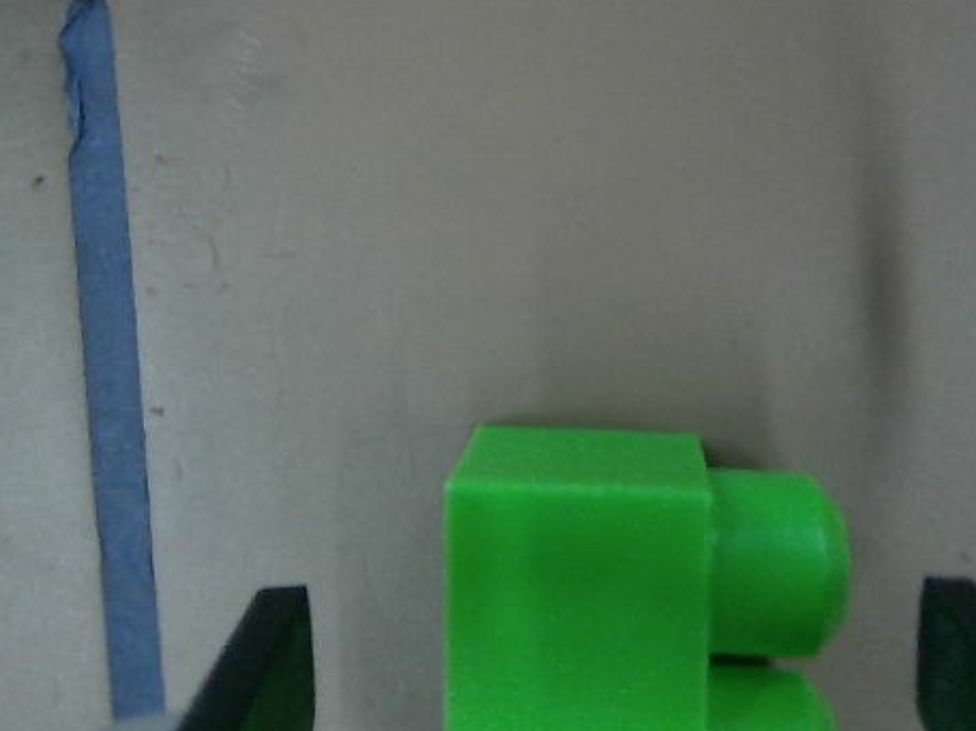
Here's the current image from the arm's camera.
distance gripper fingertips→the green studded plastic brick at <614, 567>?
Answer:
0.026 meters.
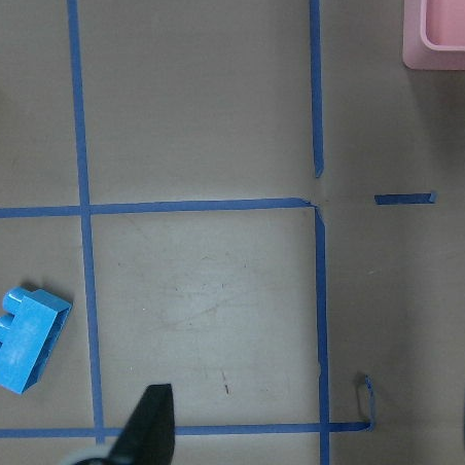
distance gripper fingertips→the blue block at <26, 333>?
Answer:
0.414 meters.
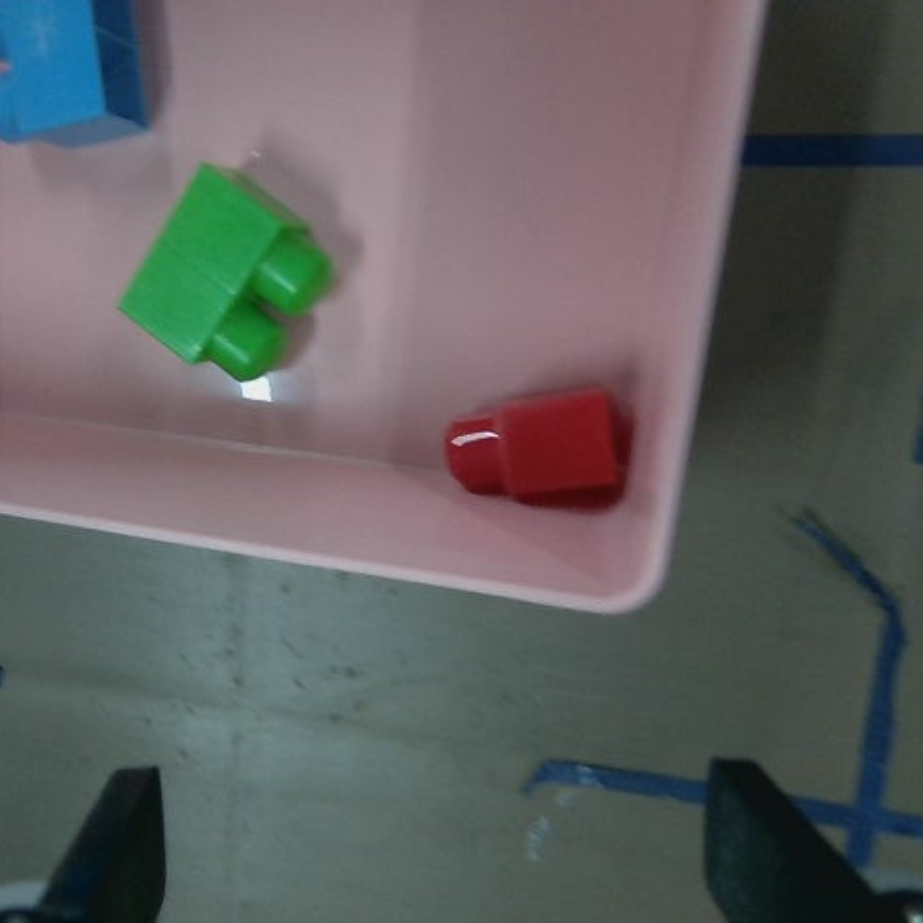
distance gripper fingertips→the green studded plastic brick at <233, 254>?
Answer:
0.224 meters.
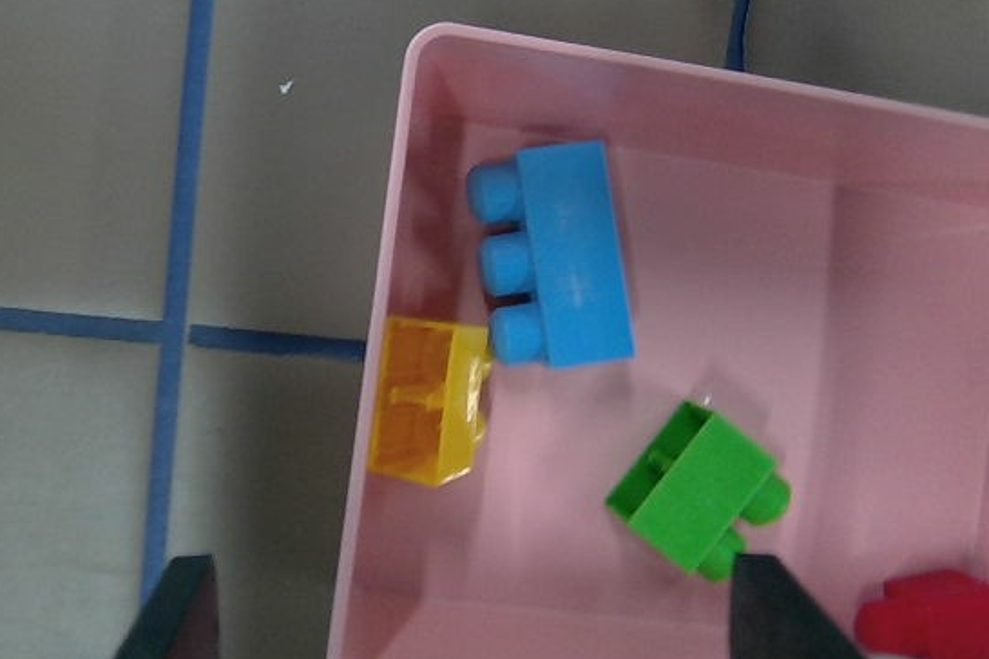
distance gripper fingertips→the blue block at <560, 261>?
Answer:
0.206 meters.
